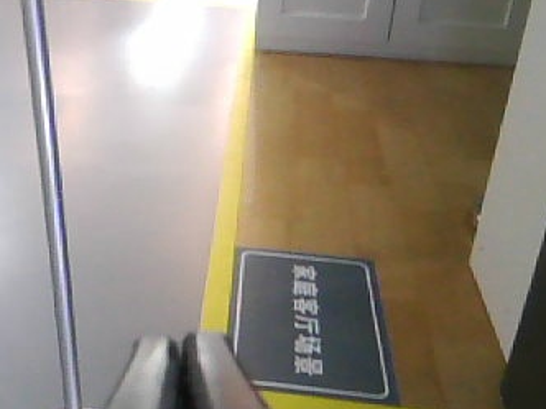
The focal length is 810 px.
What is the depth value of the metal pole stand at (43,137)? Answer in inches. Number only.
36

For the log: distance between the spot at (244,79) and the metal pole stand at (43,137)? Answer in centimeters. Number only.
197

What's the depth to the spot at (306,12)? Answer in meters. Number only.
3.05

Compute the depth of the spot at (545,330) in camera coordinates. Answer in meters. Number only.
1.31

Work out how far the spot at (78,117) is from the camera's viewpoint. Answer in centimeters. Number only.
246

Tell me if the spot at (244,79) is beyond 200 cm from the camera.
yes

